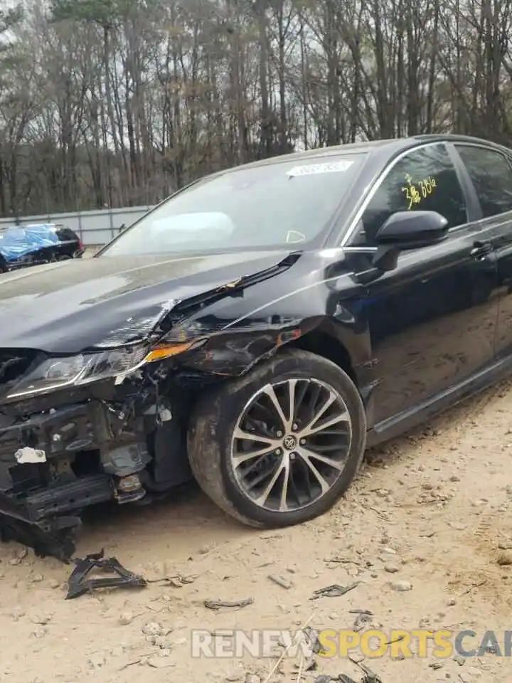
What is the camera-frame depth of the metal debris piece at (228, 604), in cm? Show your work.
Edge pixels: (203, 604), (252, 603)
Real size parallel to the image plane ~ 17.4 cm
Size in pixels = sqrt((252 - 203)**2 + (604 - 603)**2) = 49 px
Focal length ~ 660 px
Distance = focal length * real size / size in pixels = 660 * 17.4 / 49 = 234.4 cm
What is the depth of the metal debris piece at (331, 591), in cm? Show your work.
Edge pixels: (313, 593), (355, 587)
Real size parallel to the image plane ~ 15.5 cm
Size in pixels = sqrt((355 - 313)**2 + (593 - 587)**2) = 42 px
Distance = focal length * real size / size in pixels = 660 * 15.5 / 42 = 243.6 cm
